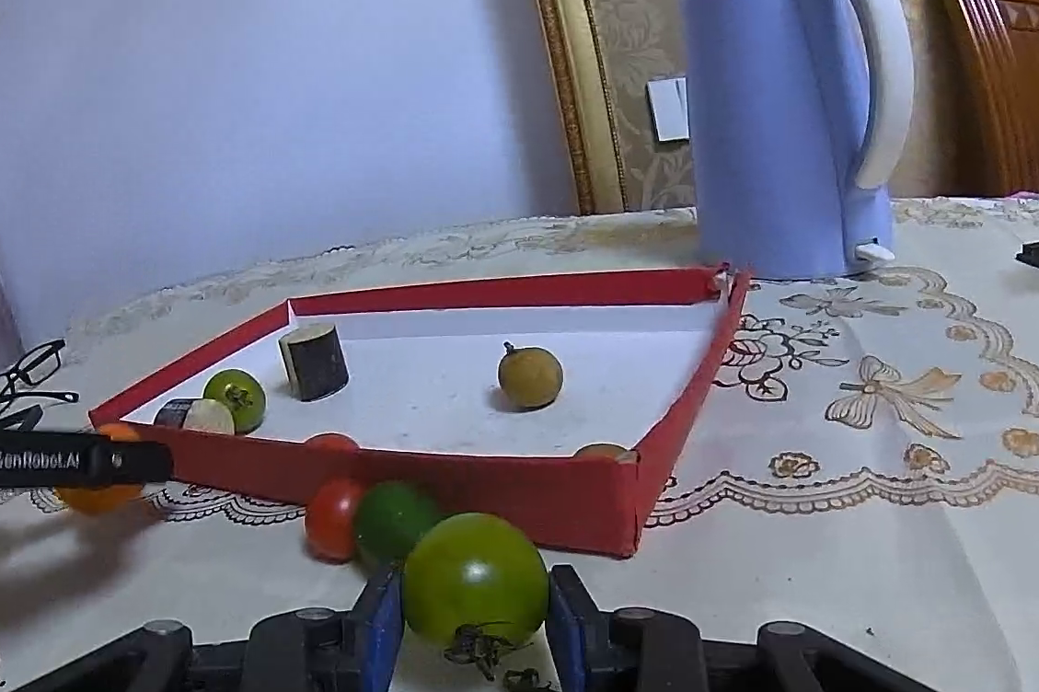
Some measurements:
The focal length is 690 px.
(1) I'm wondering whether the small brown fruit near (529, 374) is less wide than 7 cm. True or false?
Solution: true
(2) Tell me the distance between the camera and the small brown fruit near (529, 374). [cm] Answer in a sentence.
Solution: Seen from the camera, the small brown fruit near (529, 374) lies at a depth of 30.2 cm.
(3) Depth estimate for the blue kettle near (801, 84), please. [cm] Answer in a sentence.
Solution: The image puts the blue kettle near (801, 84) at a depth of 35.7 cm.
